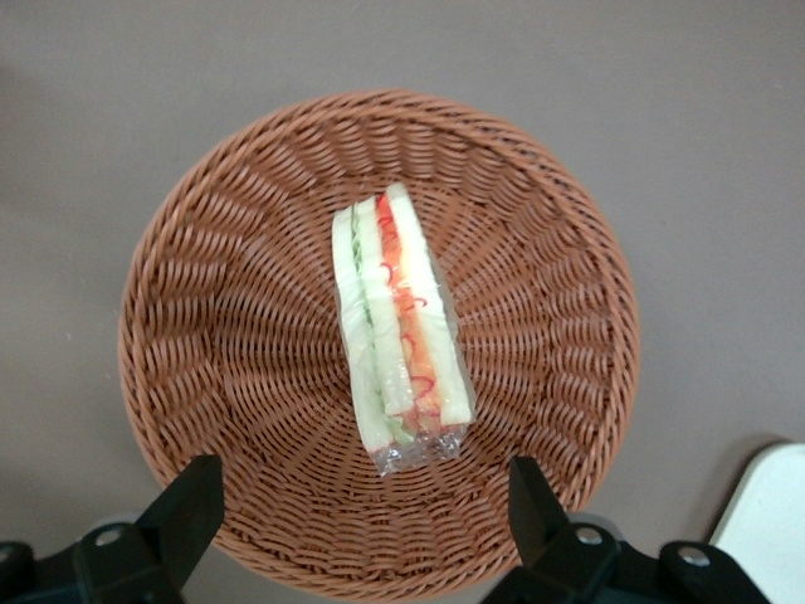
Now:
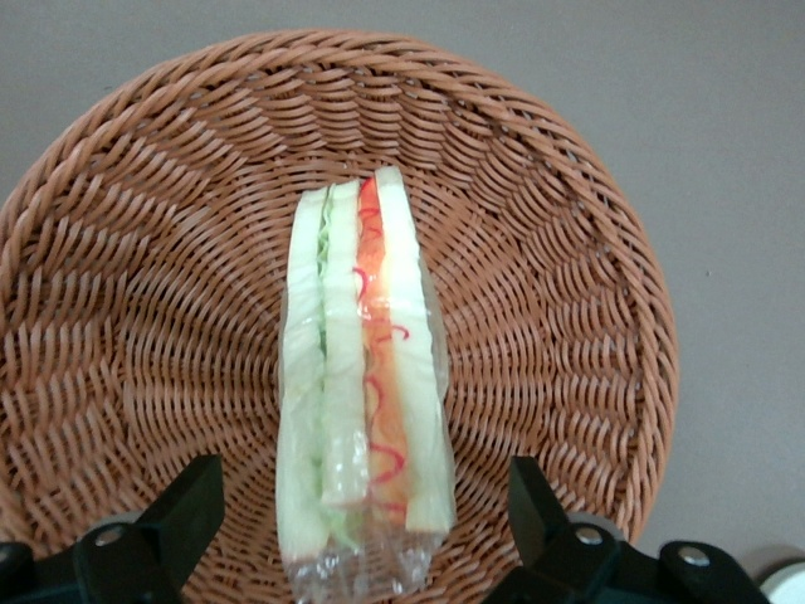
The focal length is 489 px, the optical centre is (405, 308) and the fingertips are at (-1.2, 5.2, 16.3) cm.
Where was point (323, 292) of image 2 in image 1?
[363, 283]
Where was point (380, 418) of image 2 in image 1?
[415, 359]
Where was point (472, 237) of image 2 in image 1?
[467, 224]
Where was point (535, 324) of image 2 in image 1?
[527, 284]
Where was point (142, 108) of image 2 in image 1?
[216, 174]
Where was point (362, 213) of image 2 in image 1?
[381, 221]
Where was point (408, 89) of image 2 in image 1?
[400, 125]
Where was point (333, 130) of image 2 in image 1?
[350, 162]
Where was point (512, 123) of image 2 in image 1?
[480, 138]
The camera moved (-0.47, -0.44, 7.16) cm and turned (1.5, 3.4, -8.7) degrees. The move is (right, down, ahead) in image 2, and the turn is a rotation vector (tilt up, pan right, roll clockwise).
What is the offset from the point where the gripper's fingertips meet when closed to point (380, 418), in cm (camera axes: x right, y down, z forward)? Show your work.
In image 1: (415, 359)
Lens distortion: small
Corrected for the turn = (415, 359) rotated by (-1.5, -3.4, 8.7) degrees = (377, 371)
Disparity in y = 371 - 418 = -47 px
Pixels from centre = 371 - 308 = 63 px
Depth = (focal length * move down - pixels from centre * move ahead) / disparity = (489 * (-0.44) - 63 * 7.16) / (-47) = (-215.16 - 451.08) / (-47) = -666.24 / (-47) = 14.2 cm
Right of the camera = (x - centre x) * depth / focal length = (380 - 405) * 14.2 / 489 = -0.7 cm
Down from the camera = (y - centre y) * depth / focal length = (418 - 308) * 14.2 / 489 = 3.2 cm
Offset = (right, down, depth) - fingertips = (-0.7, 3.2, 14.2) - (-1.2, 5.2, 16.3) = (0.5, -2.0, -2.1) cm
If I closed now, would that point be between the fingertips? no
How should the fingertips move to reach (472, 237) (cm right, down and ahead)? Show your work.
In image 1: (467, 224)
Lens distortion: small
Corrected for the turn = (467, 224) rotated by (-1.5, -3.4, 8.7) degrees = (449, 246)
Disparity in x = 449 - 472 = -23 px
Pixels from centre = 449 - 405 = 44 px
Depth = (focal length * move right - pixels from centre * move ahead) / disparity = (489 * (-0.47) - 44 * 7.16) / (-23) = (-229.83 - 315.04) / (-23) = -544.87 / (-23) = 23.7 cm
Right of the camera = (x - centre x) * depth / focal length = (472 - 405) * 23.7 / 489 = 3.2 cm
Down from the camera = (y - centre y) * depth / focal length = (237 - 308) * 23.7 / 489 = -3.4 cm
Offset = (right, down, depth) - fingertips = (3.2, -3.4, 23.7) - (-1.2, 5.2, 16.3) = (4.4, -8.6, 7.4) cm
If I closed now, would that point be between the fingertips? no
